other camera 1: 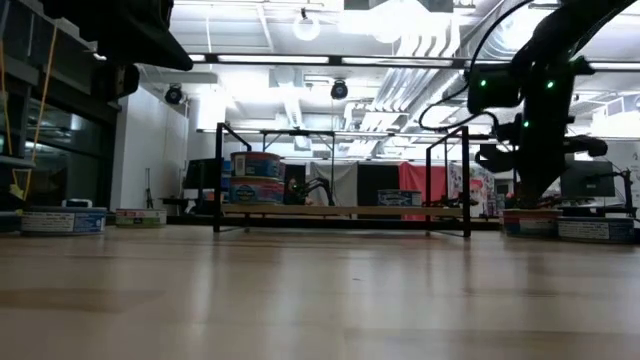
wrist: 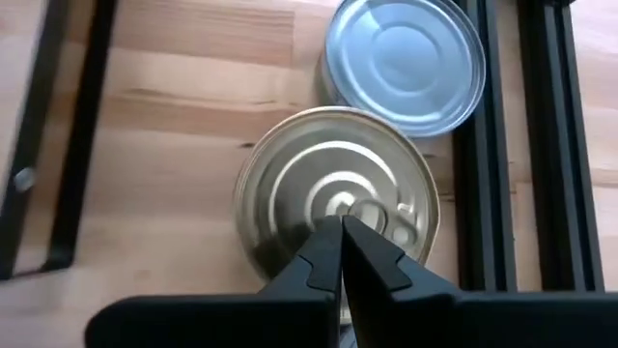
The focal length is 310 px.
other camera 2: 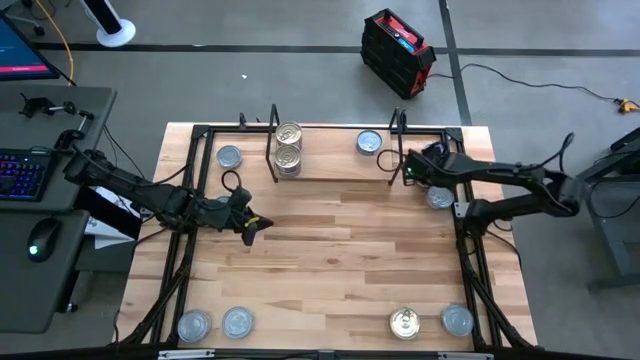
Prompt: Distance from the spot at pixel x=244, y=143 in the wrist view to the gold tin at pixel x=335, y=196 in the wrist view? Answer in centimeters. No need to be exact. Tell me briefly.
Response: Close to 7 centimetres.

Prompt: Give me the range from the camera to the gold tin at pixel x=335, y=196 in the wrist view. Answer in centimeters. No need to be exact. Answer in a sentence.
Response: The depth is 13 centimetres.

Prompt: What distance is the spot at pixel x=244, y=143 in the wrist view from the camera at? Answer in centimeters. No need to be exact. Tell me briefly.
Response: About 17 centimetres.

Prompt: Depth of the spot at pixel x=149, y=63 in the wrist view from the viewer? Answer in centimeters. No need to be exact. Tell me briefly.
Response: Close to 17 centimetres.

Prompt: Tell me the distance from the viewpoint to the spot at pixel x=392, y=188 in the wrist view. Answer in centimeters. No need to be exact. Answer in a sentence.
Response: It's roughly 13 centimetres from the lens.

